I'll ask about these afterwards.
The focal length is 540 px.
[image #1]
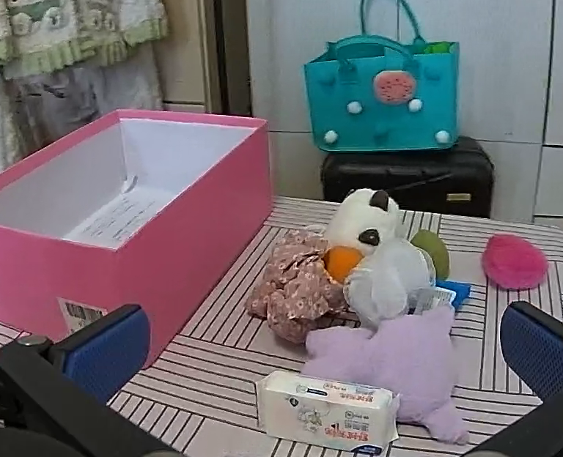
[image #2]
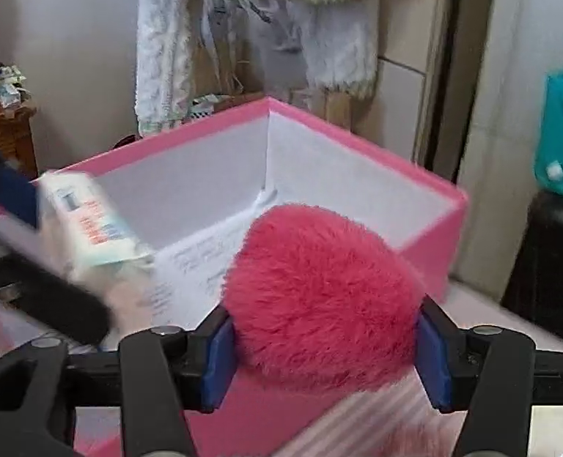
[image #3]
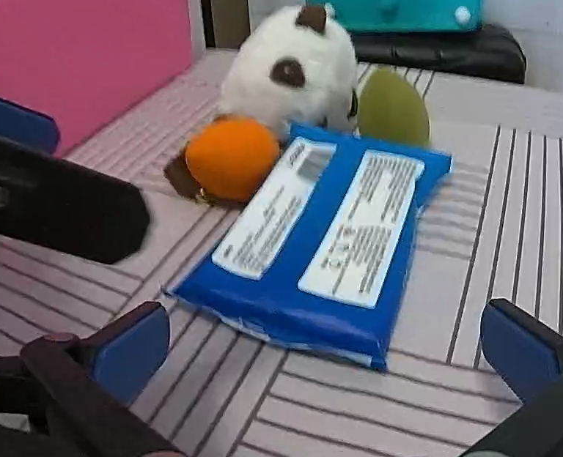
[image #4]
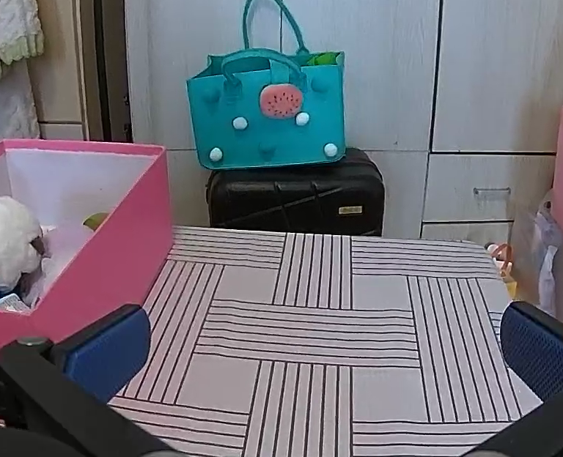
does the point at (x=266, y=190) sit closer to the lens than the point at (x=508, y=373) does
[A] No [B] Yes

A

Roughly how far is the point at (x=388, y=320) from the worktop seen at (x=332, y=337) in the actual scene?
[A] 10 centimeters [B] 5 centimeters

B

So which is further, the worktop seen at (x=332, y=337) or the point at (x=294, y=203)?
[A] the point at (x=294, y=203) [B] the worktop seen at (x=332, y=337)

A

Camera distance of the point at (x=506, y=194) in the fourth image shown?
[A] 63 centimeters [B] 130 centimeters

B

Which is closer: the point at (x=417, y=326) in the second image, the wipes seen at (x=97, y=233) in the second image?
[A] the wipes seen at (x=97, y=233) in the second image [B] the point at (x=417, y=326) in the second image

B

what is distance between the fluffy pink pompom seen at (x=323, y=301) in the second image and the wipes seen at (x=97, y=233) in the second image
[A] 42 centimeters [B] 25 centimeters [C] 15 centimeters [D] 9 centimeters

D

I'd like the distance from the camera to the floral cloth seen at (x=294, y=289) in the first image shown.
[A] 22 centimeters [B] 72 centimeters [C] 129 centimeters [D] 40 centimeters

D

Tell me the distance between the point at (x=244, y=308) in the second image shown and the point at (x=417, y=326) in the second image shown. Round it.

4 centimeters

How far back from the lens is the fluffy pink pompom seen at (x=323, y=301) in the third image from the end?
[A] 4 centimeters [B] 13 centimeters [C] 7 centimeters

B

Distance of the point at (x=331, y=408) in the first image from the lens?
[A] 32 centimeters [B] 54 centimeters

A

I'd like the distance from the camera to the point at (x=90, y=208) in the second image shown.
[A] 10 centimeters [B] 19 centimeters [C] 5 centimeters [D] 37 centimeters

B

